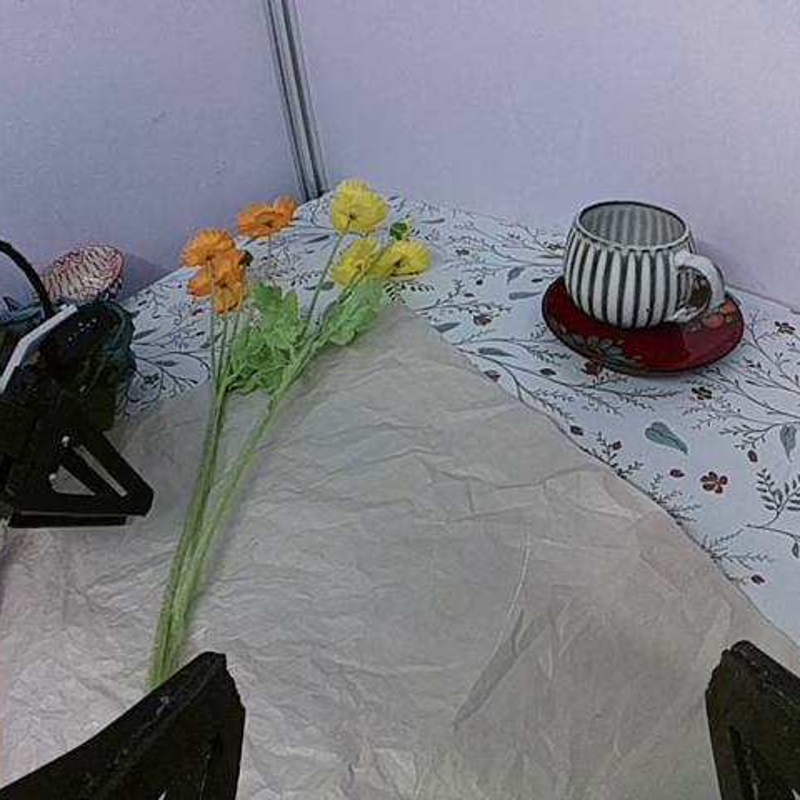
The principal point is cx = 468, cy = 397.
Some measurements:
Prompt: Relative to the camera, where is the cream mug? Axes are x right, y down, z forward; units are cm.
Response: 11.2, -8.8, 36.7

